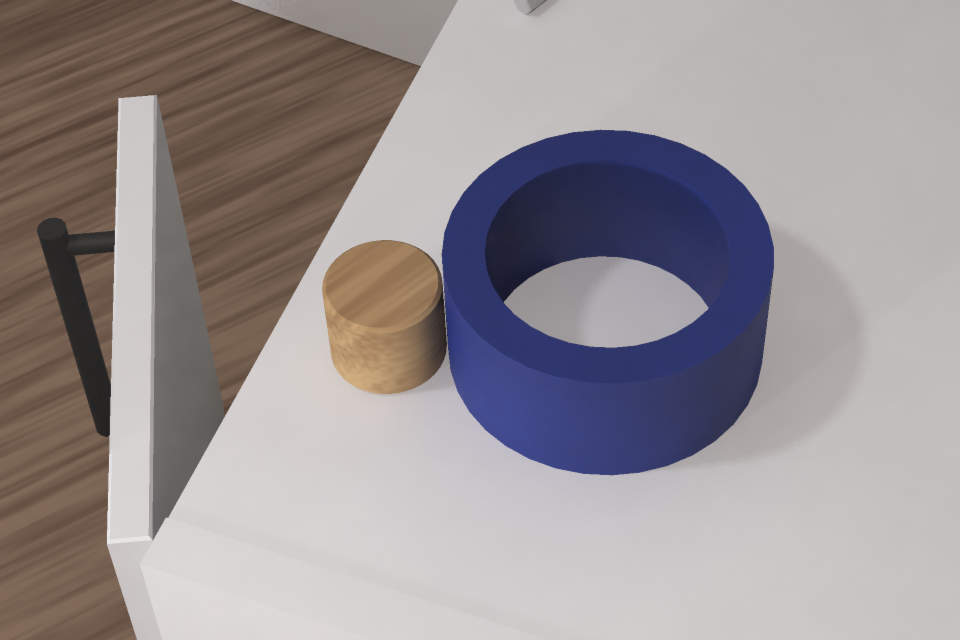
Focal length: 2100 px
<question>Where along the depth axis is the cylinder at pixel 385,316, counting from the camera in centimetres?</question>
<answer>65.3</answer>
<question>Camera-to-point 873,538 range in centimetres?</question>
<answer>63.8</answer>
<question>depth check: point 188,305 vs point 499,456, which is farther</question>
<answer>point 188,305</answer>
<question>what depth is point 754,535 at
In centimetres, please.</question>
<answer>64.0</answer>
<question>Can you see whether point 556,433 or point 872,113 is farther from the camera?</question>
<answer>point 872,113</answer>
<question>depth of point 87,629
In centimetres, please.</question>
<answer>85.5</answer>
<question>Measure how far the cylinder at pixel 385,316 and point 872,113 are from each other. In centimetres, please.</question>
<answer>20.7</answer>
